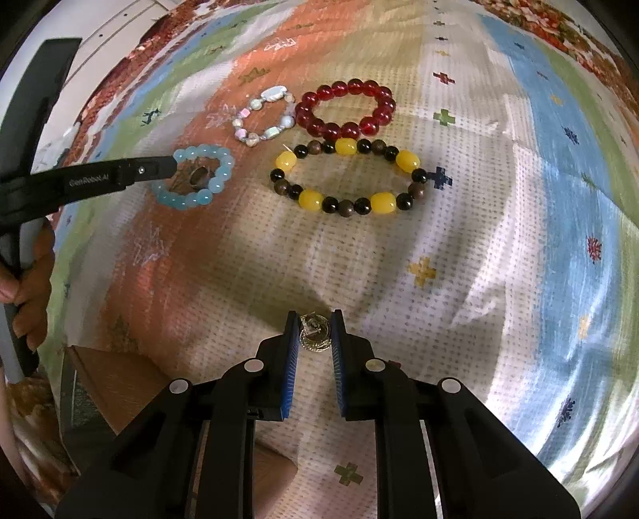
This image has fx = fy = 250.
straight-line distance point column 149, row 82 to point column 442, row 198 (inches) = 20.3
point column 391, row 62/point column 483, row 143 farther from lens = point column 391, row 62
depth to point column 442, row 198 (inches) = 4.9
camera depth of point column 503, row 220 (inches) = 4.4
